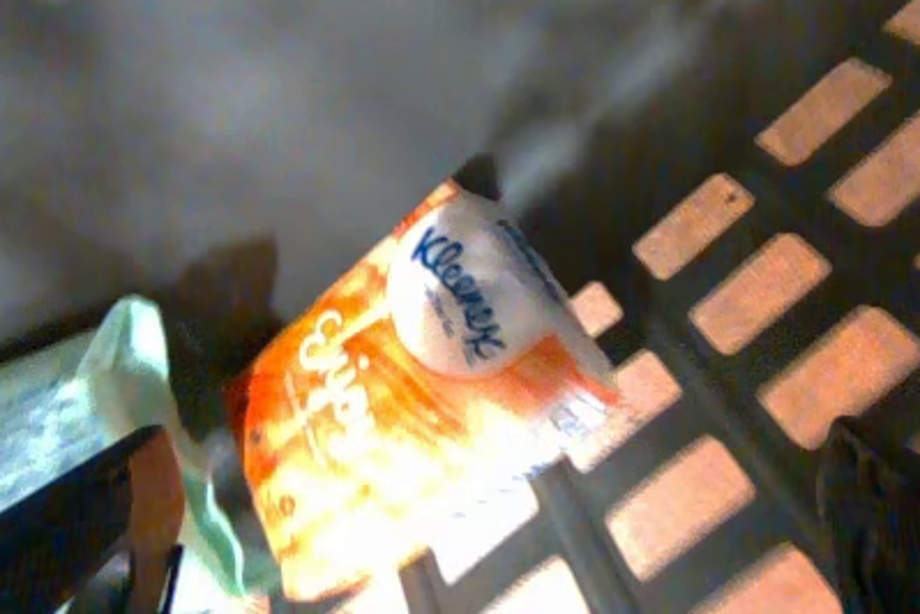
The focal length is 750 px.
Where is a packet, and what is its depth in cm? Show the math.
Pixel: (423, 391)
Opposite edges: (254, 493), (554, 282)
Size in pixels = sqrt((554 - 254)**2 + (493 - 282)**2) = 367 px
Actual size ~ 7.5 cm
Depth = focal length * actual size / size in pixels = 750 * 7.5 / 367 = 15.3 cm
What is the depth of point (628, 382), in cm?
15.1
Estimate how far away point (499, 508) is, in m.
0.15
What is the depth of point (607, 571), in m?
0.13
